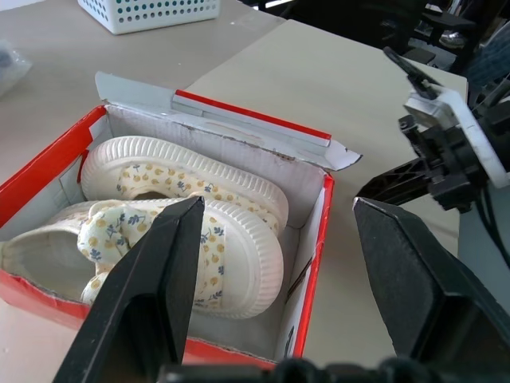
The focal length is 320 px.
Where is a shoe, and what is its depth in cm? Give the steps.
Location: (131, 167)
Edges: (84, 162), (286, 199)
Size in the image = √((286 − 84)² + (199 − 162)²) = 205 px
True size ≈ 13.5 cm
Depth = focal length × true size / size in the image = 320 × 13.5 / 205 = 21.1 cm
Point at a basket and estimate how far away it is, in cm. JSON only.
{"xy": [123, 16], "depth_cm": 45.6}
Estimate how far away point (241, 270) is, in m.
0.165
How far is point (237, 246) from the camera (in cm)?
16.4
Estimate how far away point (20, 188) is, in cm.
17.3
